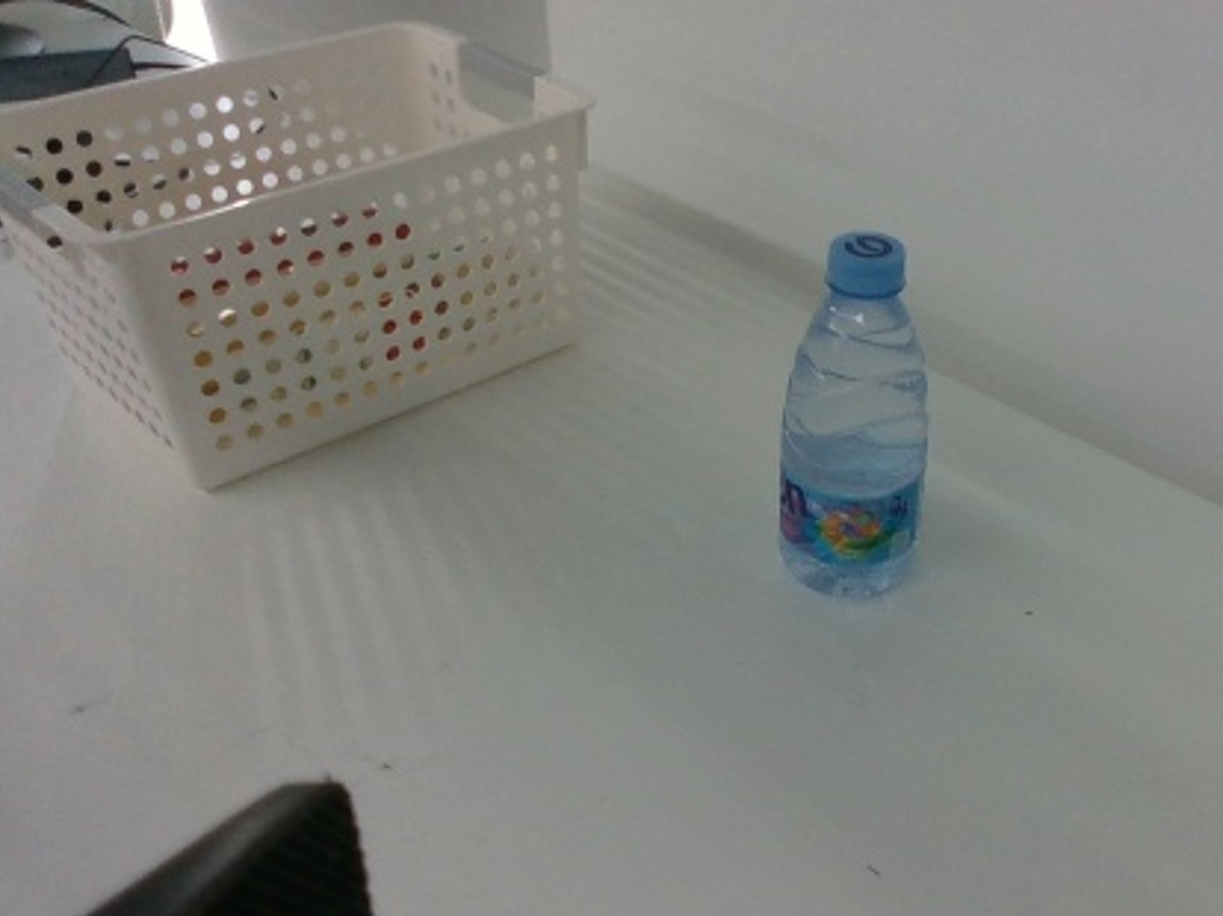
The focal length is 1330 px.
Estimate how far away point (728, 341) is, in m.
0.798
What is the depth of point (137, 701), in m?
0.543
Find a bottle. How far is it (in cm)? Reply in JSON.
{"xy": [855, 385], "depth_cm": 56.2}
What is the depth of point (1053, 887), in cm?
49.6
